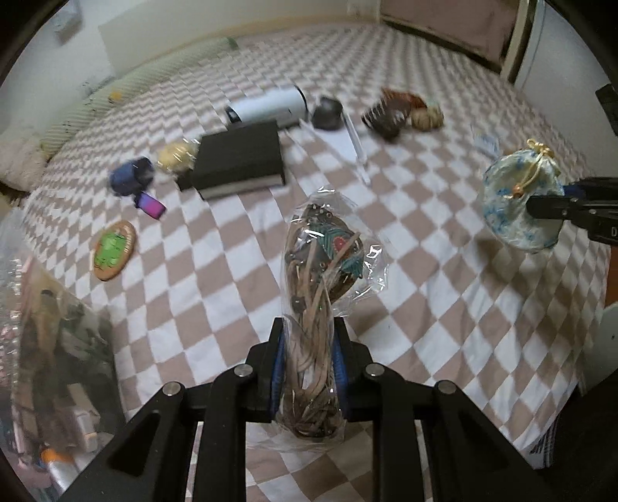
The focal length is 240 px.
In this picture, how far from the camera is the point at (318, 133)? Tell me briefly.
Around 34 centimeters.
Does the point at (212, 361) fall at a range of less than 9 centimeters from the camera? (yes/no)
no
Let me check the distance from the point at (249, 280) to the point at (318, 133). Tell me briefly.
About 27 centimeters.
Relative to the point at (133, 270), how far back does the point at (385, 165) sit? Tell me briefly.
5 centimeters.
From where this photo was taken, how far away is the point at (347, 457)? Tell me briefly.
About 15 centimeters.
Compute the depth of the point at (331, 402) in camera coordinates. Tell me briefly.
10 centimeters from the camera.
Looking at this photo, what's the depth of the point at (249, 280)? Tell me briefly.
Close to 23 centimeters.
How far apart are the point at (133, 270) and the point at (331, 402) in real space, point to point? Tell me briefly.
They're about 29 centimeters apart.
